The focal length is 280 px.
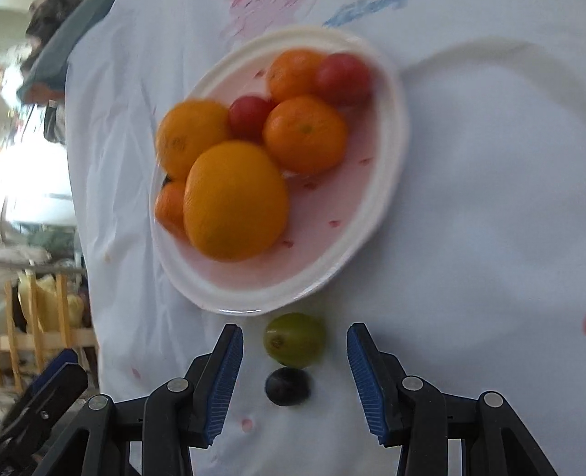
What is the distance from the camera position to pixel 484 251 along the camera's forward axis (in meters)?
0.098

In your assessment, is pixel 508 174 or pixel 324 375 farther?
pixel 324 375

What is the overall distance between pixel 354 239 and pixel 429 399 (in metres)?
0.071

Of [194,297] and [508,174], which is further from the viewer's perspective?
[194,297]

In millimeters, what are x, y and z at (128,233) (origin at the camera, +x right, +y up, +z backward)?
(-161, 7, -243)

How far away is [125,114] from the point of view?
30.6 centimetres

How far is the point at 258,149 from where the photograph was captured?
0.137m

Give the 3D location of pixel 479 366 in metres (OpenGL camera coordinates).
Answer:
(0.078, -0.052, -0.090)

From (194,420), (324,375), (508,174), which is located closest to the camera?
(194,420)

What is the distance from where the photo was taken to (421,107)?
12.1 cm

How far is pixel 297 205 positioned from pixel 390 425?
0.421ft

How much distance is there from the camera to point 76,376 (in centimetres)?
11.1

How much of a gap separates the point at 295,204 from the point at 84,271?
5.047ft

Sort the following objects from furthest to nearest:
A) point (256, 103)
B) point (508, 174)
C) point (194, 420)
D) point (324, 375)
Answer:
point (256, 103) → point (324, 375) → point (508, 174) → point (194, 420)

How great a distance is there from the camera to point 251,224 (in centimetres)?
13.3

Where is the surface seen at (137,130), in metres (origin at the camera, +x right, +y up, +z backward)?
(-0.177, 0.127, -0.271)

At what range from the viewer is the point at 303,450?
0.423ft

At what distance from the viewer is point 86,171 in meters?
0.346

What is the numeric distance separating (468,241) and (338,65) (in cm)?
10.2

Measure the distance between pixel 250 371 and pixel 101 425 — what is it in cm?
11.9

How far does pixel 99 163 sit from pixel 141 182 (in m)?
0.154

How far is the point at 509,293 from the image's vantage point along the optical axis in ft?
0.289

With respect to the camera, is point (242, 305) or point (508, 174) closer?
point (508, 174)
